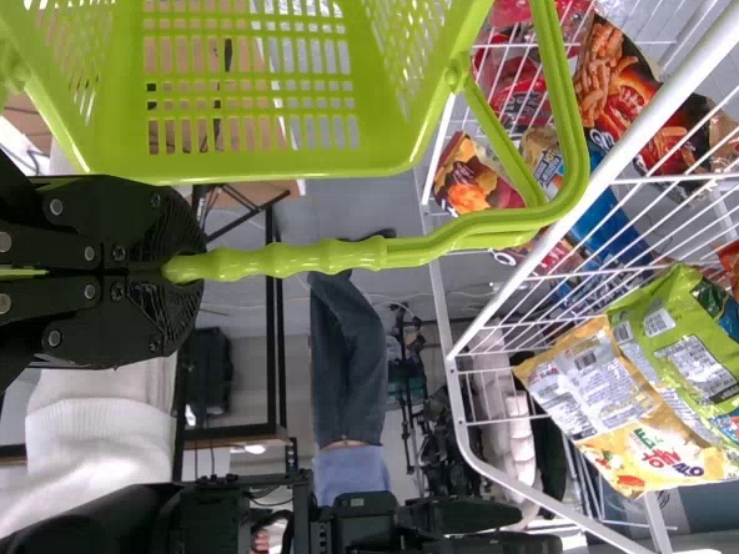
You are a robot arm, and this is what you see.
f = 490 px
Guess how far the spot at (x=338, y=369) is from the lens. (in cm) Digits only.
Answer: 161.1
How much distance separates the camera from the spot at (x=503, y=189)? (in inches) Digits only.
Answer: 27.6
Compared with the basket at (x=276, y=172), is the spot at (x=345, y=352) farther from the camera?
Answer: Yes.
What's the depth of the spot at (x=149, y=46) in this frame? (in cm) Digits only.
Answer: 33.5
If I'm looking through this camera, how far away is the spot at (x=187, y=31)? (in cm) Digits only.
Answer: 34.8
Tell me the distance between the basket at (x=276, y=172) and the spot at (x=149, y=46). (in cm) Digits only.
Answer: 13.4
